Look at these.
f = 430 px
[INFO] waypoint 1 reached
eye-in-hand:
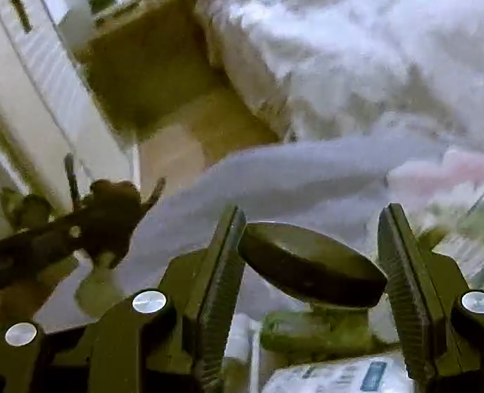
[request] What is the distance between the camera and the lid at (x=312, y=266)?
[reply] The camera is 10.1 centimetres from the lid at (x=312, y=266).
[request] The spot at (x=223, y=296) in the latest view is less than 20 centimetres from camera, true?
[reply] yes
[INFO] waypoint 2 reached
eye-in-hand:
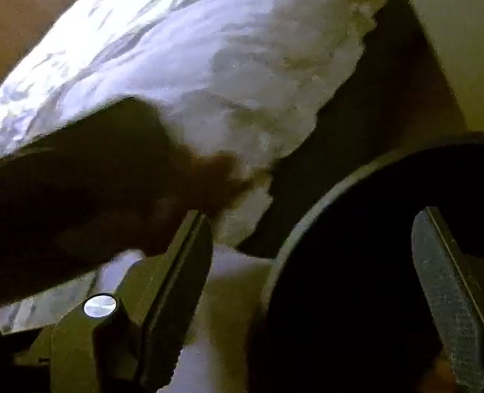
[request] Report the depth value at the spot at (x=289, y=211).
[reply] The depth is 67.8 centimetres.
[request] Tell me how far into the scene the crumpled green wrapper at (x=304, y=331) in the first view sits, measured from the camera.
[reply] 30.0 centimetres, roughly.
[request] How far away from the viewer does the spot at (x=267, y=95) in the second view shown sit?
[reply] 65.4 centimetres.
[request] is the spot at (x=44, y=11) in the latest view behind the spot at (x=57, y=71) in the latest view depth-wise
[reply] yes
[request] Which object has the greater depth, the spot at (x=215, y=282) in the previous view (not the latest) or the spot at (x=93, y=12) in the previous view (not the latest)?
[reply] The more distant is the spot at (x=93, y=12) in the previous view (not the latest).
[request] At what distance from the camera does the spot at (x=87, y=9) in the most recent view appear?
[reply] Close to 210.9 centimetres.
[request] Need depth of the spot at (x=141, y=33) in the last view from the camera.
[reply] Around 119.0 centimetres.
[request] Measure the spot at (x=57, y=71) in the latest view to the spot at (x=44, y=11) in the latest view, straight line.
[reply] It's about 75.5 centimetres.
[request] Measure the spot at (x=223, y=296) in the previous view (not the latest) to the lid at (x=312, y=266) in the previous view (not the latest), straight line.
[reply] That's roughly 2.2 centimetres.
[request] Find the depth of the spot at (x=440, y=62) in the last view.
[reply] I'd estimate 49.9 centimetres.
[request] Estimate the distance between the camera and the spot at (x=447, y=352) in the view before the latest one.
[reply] Estimated at 7.2 centimetres.
